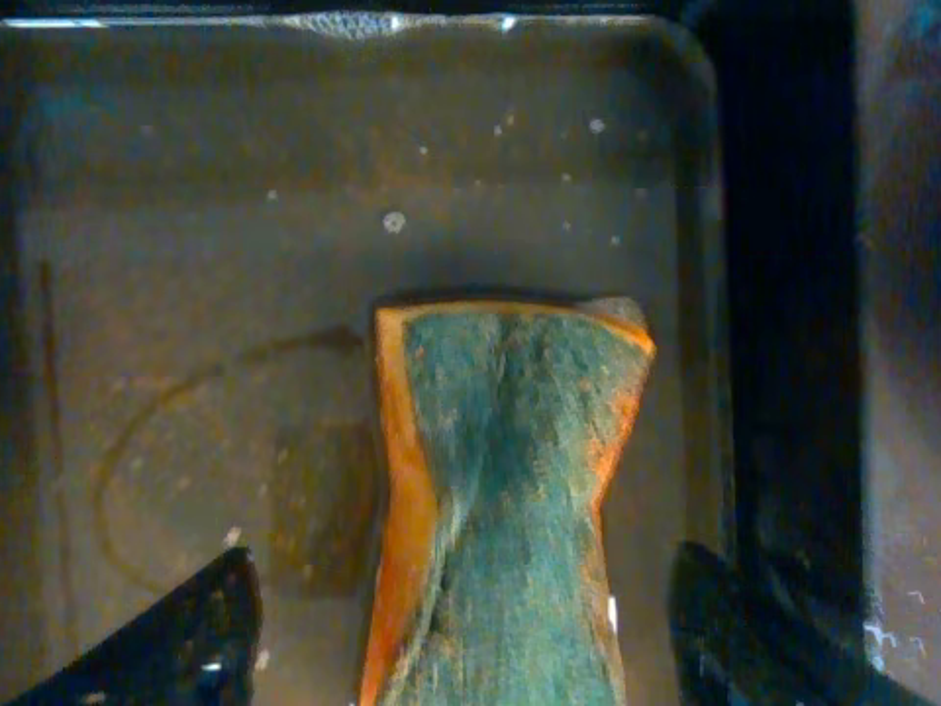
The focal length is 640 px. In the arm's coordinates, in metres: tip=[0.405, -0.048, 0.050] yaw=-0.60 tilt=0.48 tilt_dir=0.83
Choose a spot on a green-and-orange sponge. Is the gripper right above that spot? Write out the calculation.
Green-and-orange sponge: at (504, 489)
Spot straight below the gripper: (455, 537)
Gap right in the image ≈ 0.009 m
Gap up in the image ≈ 0.008 m
Image right, in the arm's axes = (cos(yaw), sin(yaw)) = (cos(-0.60), sin(-0.60)) = (0.825, -0.565)
Image up, in the arm's axes = (-sin(yaw), cos(yaw)) = (0.565, 0.825)
Move = gap right · image right + gap up · image up = 0.009 · (0.825, -0.565) + 0.008 · (0.565, 0.825) = (0.012, 0.002) m
Target = tip + move = (0.405, -0.048) + (0.012, 0.002) = (0.417, -0.046) m
Distance to move = √(0.012² + 0.002²) = 0.012 m
Lined up (within 0.02 m)? 0.012 < 0.02, so yes
